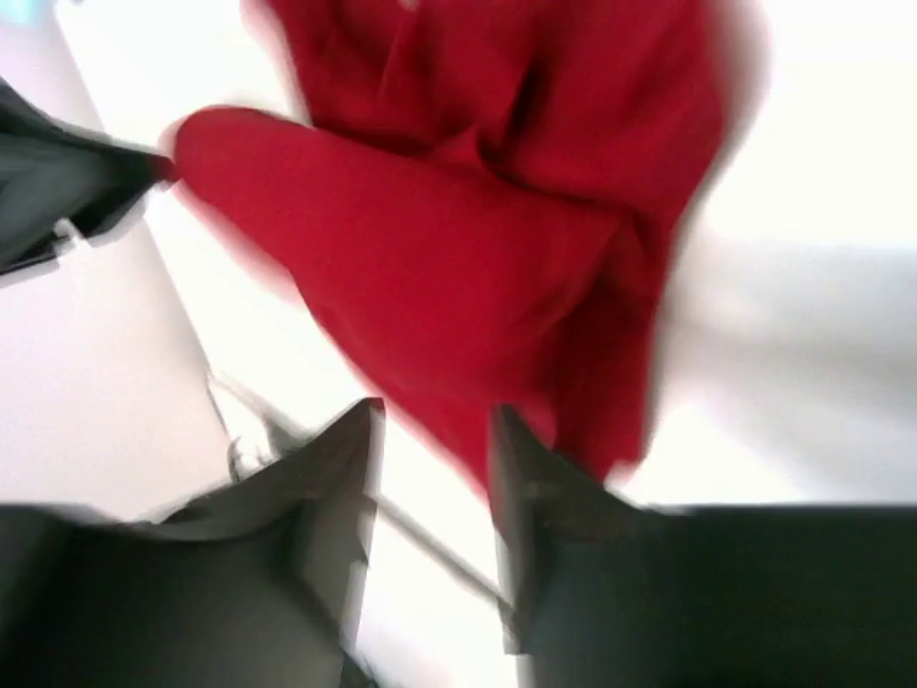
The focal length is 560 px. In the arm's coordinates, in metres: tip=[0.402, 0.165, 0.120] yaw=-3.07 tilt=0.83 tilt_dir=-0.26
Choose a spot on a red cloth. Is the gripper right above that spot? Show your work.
Red cloth: at (492, 179)
Spot straight below the gripper: (641, 284)
Offset right in the image ≈ -0.063 m
Offset up in the image ≈ 0.026 m
Image right, in the arm's axes = (cos(yaw), sin(yaw)) = (cos(-3.07), sin(-3.07)) = (-0.997, -0.072)
Image up, in the arm's axes = (-sin(yaw), cos(yaw)) = (0.072, -0.997)
Move = offset right · image right + offset up · image up = -0.063 · (-0.997, -0.072) + 0.026 · (0.072, -0.997) = (0.065, -0.021) m
Target = tip + move = (0.402, 0.165) + (0.065, -0.021) = (0.467, 0.144) m
Distance to move = √(0.065² + (-0.021)²) = 0.068 m
Lined up (within 0.02 m)? 0.068 ≥ 0.02, so no
